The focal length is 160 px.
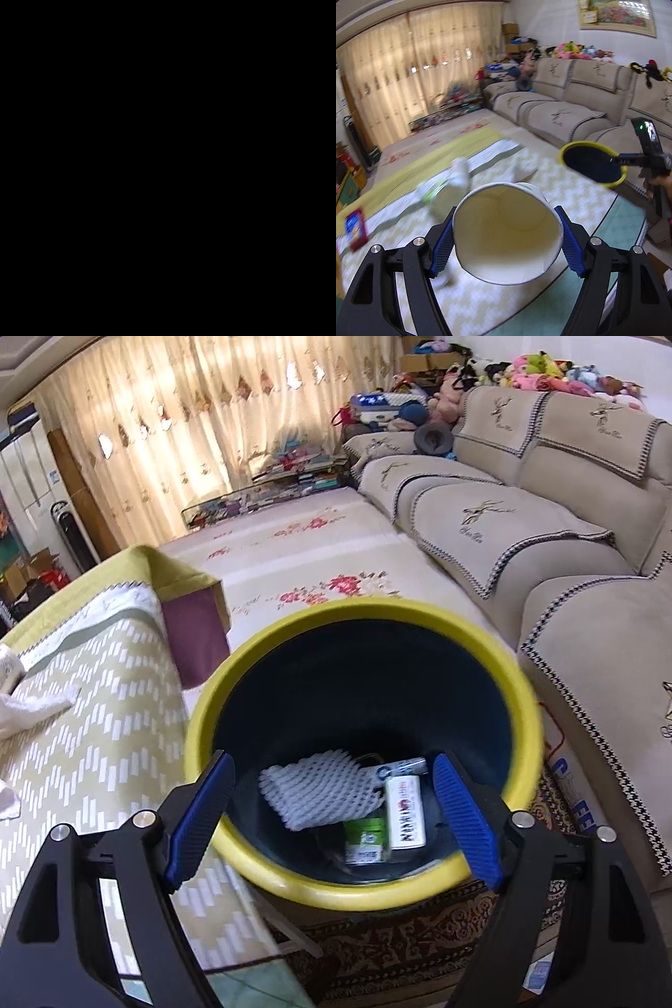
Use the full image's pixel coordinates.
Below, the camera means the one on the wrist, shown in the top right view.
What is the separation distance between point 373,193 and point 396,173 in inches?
3.79

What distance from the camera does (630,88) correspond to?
0.98 meters

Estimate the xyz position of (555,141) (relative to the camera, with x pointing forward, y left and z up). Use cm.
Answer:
(132.9, -44.8, 22.8)

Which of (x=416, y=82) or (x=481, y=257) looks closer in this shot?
(x=481, y=257)

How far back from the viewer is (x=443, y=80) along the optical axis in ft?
7.75

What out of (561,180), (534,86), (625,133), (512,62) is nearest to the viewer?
(561,180)

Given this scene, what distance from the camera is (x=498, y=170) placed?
37.8cm

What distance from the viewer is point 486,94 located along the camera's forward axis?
226.5cm

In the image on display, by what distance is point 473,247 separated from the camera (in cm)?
9.7

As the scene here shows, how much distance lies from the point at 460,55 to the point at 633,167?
2900 millimetres

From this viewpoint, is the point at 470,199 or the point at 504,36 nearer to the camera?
the point at 470,199

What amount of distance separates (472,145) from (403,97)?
2.60m

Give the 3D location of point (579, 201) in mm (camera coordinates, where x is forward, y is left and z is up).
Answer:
(279, -145, -64)

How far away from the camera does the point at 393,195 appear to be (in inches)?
13.09

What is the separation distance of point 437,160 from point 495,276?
1.268 ft

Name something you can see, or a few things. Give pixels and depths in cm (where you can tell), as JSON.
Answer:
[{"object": "white paper cup", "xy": [506, 233]}, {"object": "table", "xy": [571, 202], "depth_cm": 28.2}]

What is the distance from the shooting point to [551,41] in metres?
1.74

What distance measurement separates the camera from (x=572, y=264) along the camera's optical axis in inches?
2.54
